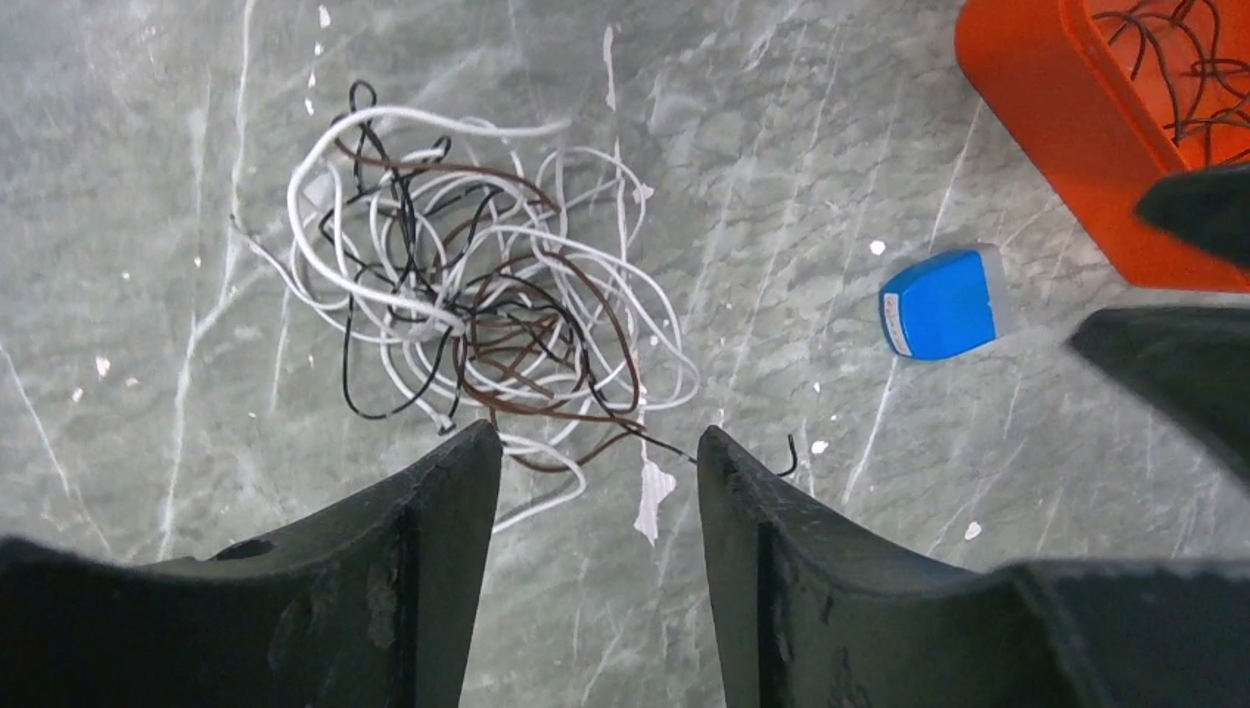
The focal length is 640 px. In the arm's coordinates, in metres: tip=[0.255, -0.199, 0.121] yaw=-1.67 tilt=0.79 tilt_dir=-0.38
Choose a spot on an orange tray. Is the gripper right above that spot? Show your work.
Orange tray: at (1032, 89)
Spot straight below the gripper: (533, 364)
Offset right in the picture ≈ 0.205 m
Offset up in the picture ≈ 0.114 m
Picture right, in the arm's axes = (cos(yaw), sin(yaw)) = (cos(-1.67), sin(-1.67)) = (-0.099, -0.995)
Picture up, in the arm's axes = (-sin(yaw), cos(yaw)) = (0.995, -0.099)
Move = offset right × picture right + offset up × picture up = 0.205 × (-0.099, -0.995) + 0.114 × (0.995, -0.099) = (0.093, -0.215) m
Target = tip + move = (0.255, -0.199) + (0.093, -0.215) = (0.348, -0.414) m
Length of the move = √(0.093² + (-0.215)²) = 0.234 m
Lined up (within 0.02 m)? 0.234 ≥ 0.02, so no
